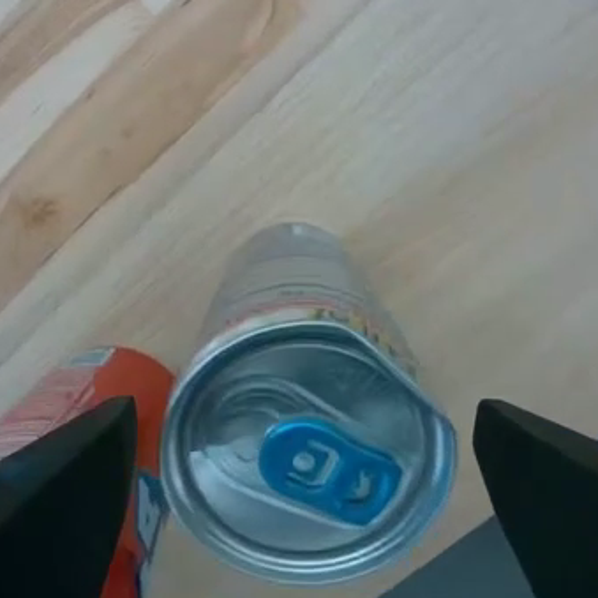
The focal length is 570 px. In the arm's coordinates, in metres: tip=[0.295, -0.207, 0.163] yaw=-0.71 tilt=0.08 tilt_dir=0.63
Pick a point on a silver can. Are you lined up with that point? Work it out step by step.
Silver can: at (307, 440)
Spot straight below the gripper: (308, 422)
Gap right in the image ≈ -0.002 m
Gap up in the image ≈ 0.002 m
Image right, in the arm's axes = (cos(yaw), sin(yaw)) = (cos(-0.71), sin(-0.71)) = (0.758, -0.652)
Image up, in the arm's axes = (-sin(yaw), cos(yaw)) = (0.652, 0.758)
Move = gap right × image right + gap up × image up = -0.002 × (0.758, -0.652) + 0.002 × (0.652, 0.758) = (0.000, 0.003) m
New position = tip + move = (0.295, -0.207) + (0.000, 0.003) = (0.295, -0.204) m
Length of the move = √(0.000² + 0.003²) = 0.003 m
Lined up (within 0.02 m)? 0.003 < 0.02, so yes
